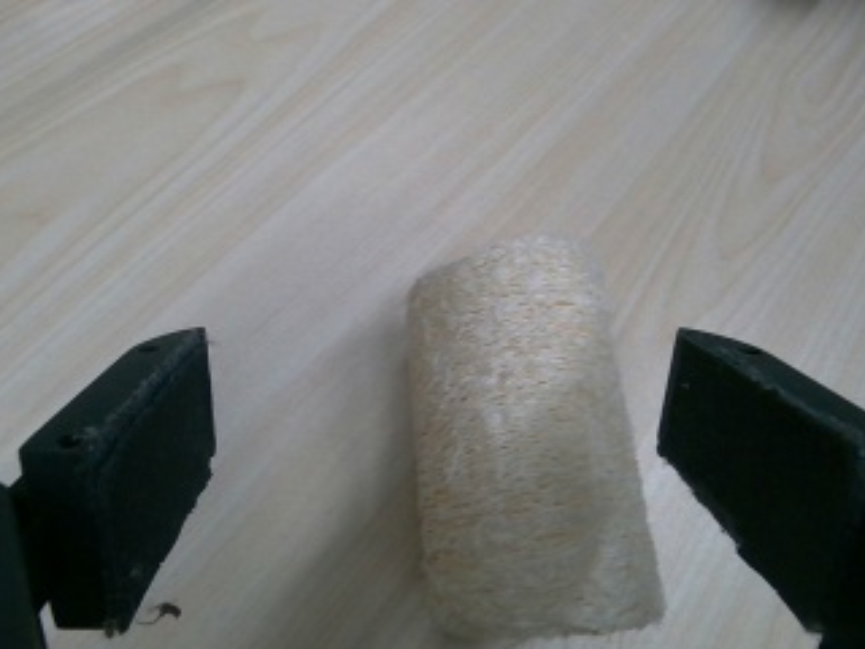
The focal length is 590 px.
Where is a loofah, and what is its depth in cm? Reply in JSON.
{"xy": [539, 561], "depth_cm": 10.7}
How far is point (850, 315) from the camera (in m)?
0.190
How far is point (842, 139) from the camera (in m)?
0.223
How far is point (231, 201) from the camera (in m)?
0.187
